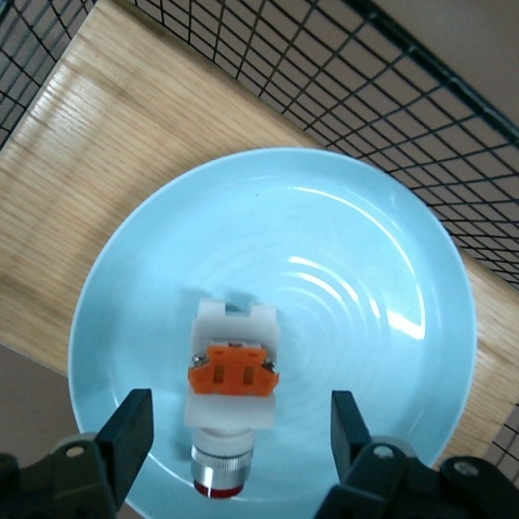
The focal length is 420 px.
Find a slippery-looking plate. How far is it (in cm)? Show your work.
Position in the image: (372, 324)
Edge pixels: (70, 333), (476, 333)
Span in pixels = 476 - 70 = 406 px
True span: about 16.8 cm
Depth = focal length * true span / span in pixels = 420 * 16.8 / 406 = 17.4 cm
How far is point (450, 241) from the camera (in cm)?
17.4
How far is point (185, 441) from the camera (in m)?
0.193
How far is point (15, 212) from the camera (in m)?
0.173
